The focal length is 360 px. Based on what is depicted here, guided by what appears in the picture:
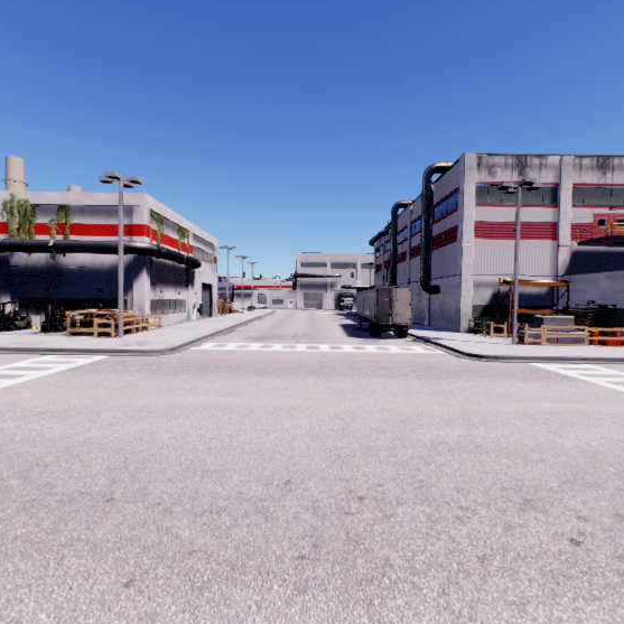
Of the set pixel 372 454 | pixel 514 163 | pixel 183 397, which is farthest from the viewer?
pixel 514 163

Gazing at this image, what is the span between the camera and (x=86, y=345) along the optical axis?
741 inches

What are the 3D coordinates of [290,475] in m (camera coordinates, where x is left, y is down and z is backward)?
(0.36, 2.72, -5.97)

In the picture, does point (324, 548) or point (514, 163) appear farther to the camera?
point (514, 163)

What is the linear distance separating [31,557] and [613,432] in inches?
427

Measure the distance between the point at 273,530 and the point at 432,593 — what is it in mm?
1930

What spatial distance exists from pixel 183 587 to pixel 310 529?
1.61 meters

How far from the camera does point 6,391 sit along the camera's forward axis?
1068cm

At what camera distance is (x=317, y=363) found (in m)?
16.3

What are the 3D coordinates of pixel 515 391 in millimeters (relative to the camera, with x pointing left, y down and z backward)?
(-6692, 2619, -11890)

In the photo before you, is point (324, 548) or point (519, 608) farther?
point (324, 548)

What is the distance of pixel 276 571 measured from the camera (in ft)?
12.7

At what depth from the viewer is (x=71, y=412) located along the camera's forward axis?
8.88 meters

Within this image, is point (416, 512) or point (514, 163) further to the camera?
point (514, 163)

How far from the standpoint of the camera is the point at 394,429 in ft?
26.8

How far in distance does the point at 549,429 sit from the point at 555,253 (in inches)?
1087

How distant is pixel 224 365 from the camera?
50.4 feet

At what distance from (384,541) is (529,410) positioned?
740 centimetres

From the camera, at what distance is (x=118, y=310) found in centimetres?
2326

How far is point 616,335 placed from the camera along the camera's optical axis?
22726mm

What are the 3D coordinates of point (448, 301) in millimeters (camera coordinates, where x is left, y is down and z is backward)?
(-12594, -921, -33272)

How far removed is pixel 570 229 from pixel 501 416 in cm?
2856

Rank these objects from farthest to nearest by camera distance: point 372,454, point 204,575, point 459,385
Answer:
point 459,385
point 372,454
point 204,575
